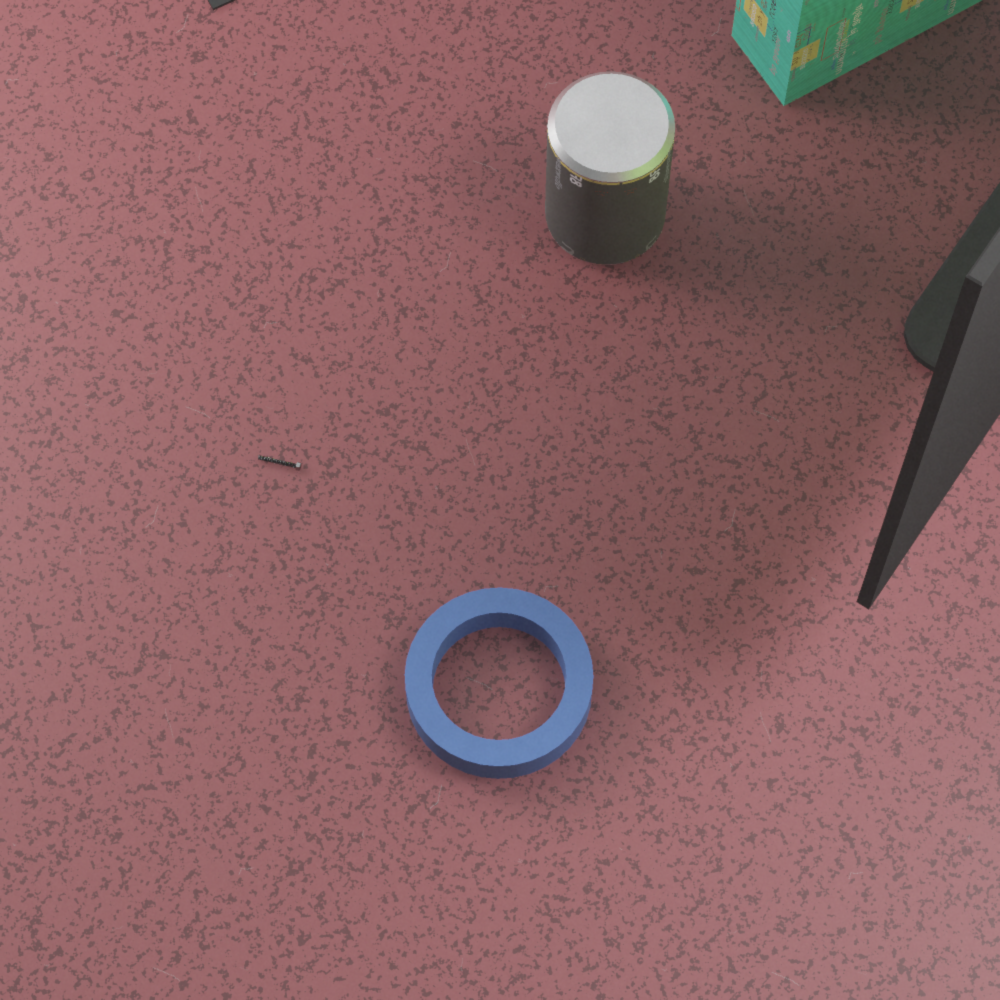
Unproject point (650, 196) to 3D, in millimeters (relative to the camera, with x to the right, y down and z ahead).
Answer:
(88, -178, 1606)

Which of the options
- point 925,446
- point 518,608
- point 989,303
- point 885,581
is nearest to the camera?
point 989,303

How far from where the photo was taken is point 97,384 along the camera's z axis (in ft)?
5.38

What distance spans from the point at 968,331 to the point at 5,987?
669 millimetres

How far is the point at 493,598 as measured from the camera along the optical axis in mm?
1561

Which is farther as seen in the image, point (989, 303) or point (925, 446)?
point (925, 446)

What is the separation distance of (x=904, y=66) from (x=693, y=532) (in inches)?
13.69

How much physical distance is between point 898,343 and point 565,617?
0.905 ft

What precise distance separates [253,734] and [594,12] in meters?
0.52

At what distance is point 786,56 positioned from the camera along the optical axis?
65.76 inches

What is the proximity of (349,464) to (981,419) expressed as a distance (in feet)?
1.28

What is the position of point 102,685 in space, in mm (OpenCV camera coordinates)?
(-228, 106, 1567)

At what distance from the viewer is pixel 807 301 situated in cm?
166.2

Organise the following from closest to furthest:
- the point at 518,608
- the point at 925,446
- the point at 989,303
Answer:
the point at 989,303 → the point at 925,446 → the point at 518,608

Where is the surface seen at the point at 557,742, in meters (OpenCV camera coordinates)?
(0.032, 0.135, 1.528)

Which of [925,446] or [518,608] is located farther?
[518,608]

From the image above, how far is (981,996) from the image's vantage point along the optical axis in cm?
149.6

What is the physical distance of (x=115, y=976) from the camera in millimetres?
1501

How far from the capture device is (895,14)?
1.69 metres

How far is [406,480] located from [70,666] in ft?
0.73

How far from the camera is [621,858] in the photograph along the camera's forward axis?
1527 millimetres

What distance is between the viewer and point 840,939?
59.40 inches
